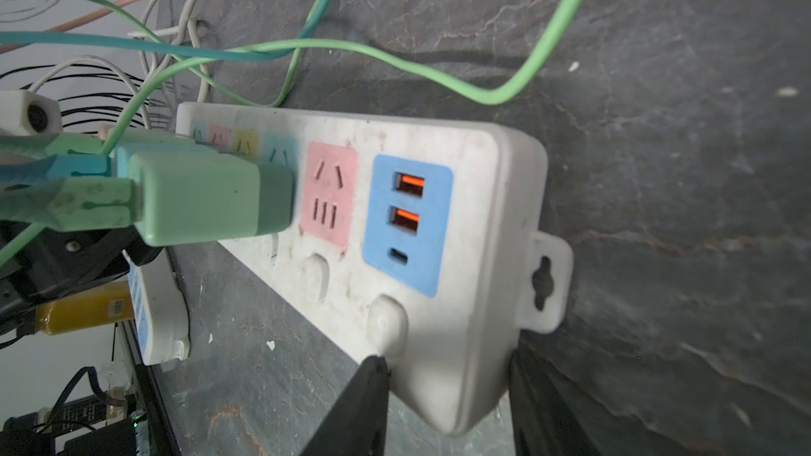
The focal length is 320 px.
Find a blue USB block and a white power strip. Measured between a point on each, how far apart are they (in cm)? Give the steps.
Blue USB block: at (411, 186), depth ≈ 9.6 cm
White power strip: at (411, 252), depth ≈ 9.2 cm
Gap in the image plane ≈ 1.7 cm
Depth gap = 9.6 − 9.2 = 0.4 cm
Total distance = √(gap in the image plane² + depth gap²) = √(1.7² + 0.4²) = 1.7 cm
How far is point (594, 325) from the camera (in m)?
0.090
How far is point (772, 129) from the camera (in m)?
0.070
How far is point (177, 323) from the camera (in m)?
0.310
